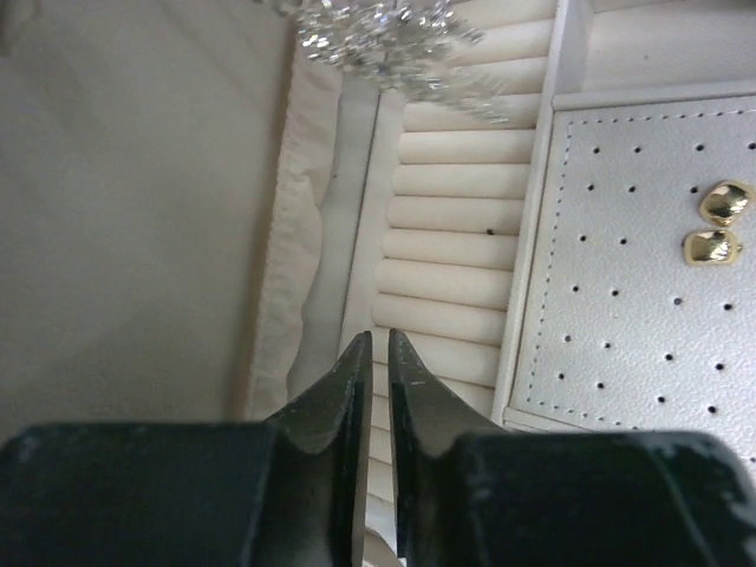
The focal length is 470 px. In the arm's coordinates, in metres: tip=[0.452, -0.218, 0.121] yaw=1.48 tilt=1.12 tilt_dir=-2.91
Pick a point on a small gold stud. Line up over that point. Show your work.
Small gold stud: at (710, 247)
Spot straight below the gripper: (429, 344)
Gap right in the picture ≈ 0.091 m
Gap up in the picture ≈ 0.025 m
Picture right, in the arm's axes = (cos(yaw), sin(yaw)) = (cos(1.48), sin(1.48)) = (0.091, 0.996)
Picture up, in the arm's axes = (-sin(yaw), cos(yaw)) = (-0.996, 0.091)
Move = gap right × picture right + gap up × picture up = 0.091 × (0.091, 0.996) + 0.025 × (-0.996, 0.091) = (-0.017, 0.093) m
Target = tip + move = (0.452, -0.218) + (-0.017, 0.093) = (0.435, -0.125) m
Distance to move = √((-0.017)² + 0.093²) = 0.095 m
Lined up to begin with (within 0.02 m)? 0.095 ≥ 0.02, so no
